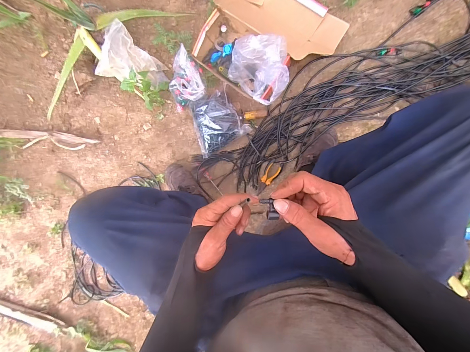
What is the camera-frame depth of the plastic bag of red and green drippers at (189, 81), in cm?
74.6
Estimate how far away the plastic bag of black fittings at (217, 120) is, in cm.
75.8
